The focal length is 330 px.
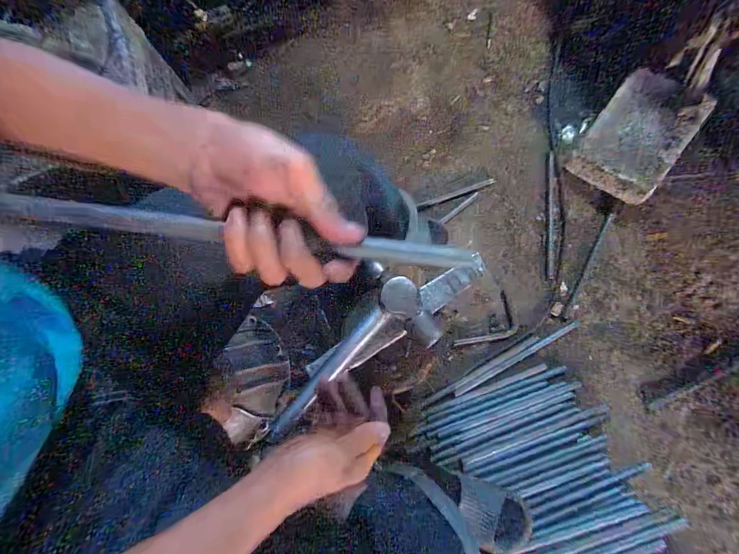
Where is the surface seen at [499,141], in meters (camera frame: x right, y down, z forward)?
(0.355, -0.370, 0.917)

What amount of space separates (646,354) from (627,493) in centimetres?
30.9

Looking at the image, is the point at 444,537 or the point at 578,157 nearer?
the point at 444,537

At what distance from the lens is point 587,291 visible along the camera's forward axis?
32.22 inches

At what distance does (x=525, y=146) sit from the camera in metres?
0.91

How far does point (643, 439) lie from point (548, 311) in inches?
12.97

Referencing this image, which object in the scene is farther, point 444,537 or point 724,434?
point 724,434

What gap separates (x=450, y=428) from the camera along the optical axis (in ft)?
2.44

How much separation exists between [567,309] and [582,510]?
16.32 inches

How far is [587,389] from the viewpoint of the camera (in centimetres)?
76.2

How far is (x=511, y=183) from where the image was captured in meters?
0.89

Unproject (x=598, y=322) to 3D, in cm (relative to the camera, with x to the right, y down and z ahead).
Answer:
(54.7, 10.9, 80.2)

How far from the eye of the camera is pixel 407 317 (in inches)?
17.33

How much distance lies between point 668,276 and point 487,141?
564mm

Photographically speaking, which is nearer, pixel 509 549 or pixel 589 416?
pixel 509 549

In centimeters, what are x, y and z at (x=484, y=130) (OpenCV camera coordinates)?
(31.7, -40.4, 92.4)

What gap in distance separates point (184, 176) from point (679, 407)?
1.06 m

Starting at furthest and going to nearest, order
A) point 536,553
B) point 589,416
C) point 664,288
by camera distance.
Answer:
1. point 664,288
2. point 589,416
3. point 536,553

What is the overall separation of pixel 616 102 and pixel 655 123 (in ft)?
0.33

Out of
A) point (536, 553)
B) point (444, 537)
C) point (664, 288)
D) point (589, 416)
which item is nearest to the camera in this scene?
point (444, 537)

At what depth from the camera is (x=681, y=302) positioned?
81.6 cm

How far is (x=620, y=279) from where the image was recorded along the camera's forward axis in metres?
0.82

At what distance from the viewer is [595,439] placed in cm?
71.7
